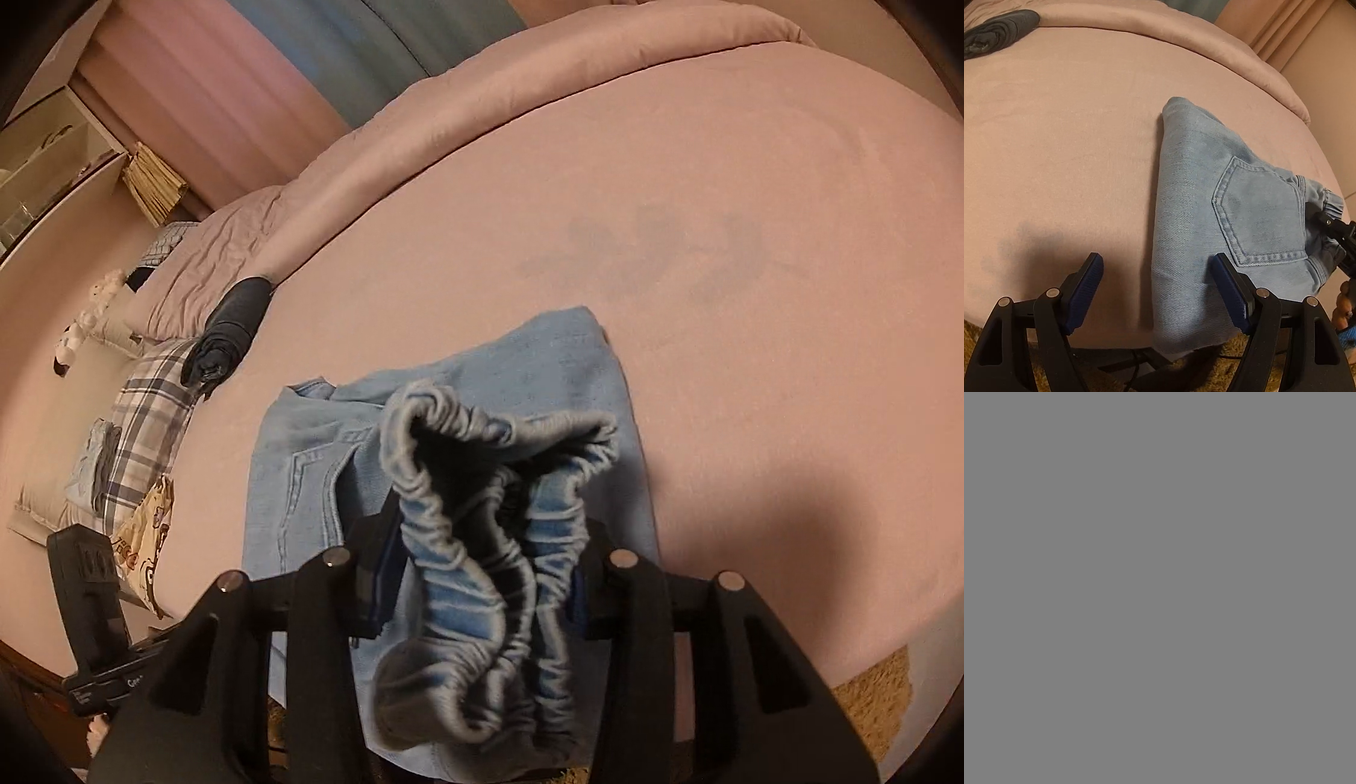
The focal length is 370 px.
**Point (x=184, y=549) is how far from the camera?**
The camera sees point (x=184, y=549) at a depth of 13.7 inches.

**How far into the scene is point (x=303, y=156), counting from the camera?**
The distance between the lens and point (x=303, y=156) is 44.8 inches.

**What's the camera's distance to point (x=267, y=148)?**
From the lens, point (x=267, y=148) is about 42.7 inches away.

